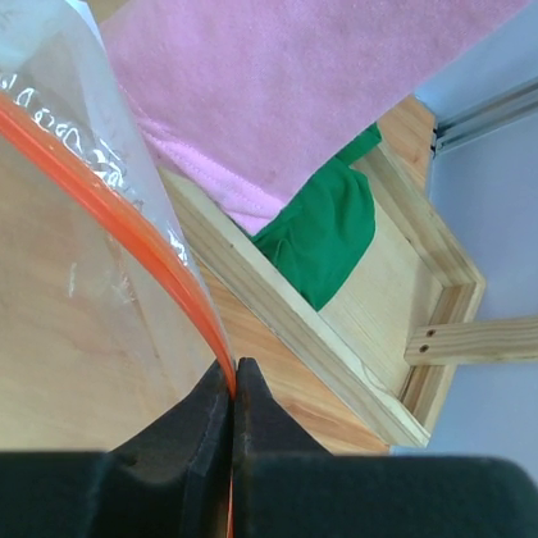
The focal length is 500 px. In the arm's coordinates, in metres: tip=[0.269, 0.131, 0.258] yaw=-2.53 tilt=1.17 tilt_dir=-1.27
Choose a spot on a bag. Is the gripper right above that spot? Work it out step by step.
Bag: at (32, 308)
Going straight down, the gripper lands at: (38, 390)
Error right in the image ≈ -0.009 m
Error up in the image ≈ 0.057 m
Image right, in the arm's axes = (cos(yaw), sin(yaw)) = (cos(-2.53), sin(-2.53)) = (-0.819, -0.574)
Image up, in the arm's axes = (-sin(yaw), cos(yaw)) = (0.574, -0.819)
Move = error right * image right + error up * image up = -0.009 * (-0.819, -0.574) + 0.057 * (0.574, -0.819) = (0.040, -0.042) m
Goal = tip + move = (0.269, 0.131) + (0.040, -0.042) = (0.309, 0.089) m
Length of the move = sqrt(0.040^2 + (-0.042)^2) = 0.058 m
Lined up (within 0.02 m)? 0.058 >= 0.02, so no
